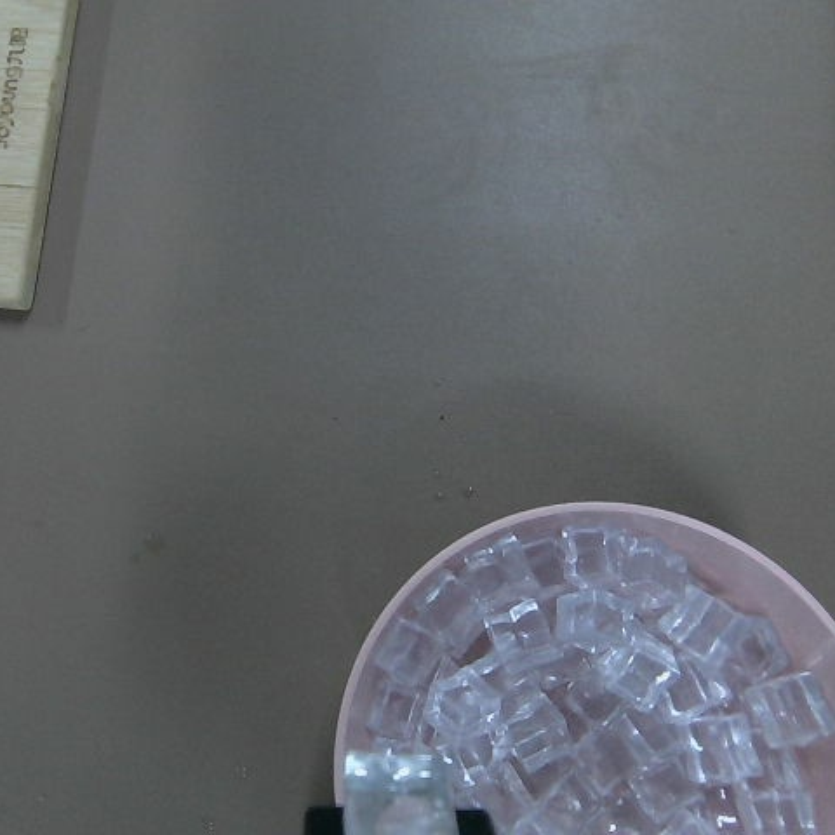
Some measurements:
true width of the ice @ column 788, row 708 = 2.7 cm
estimated depth of the ice @ column 788, row 708 = 31.6 cm
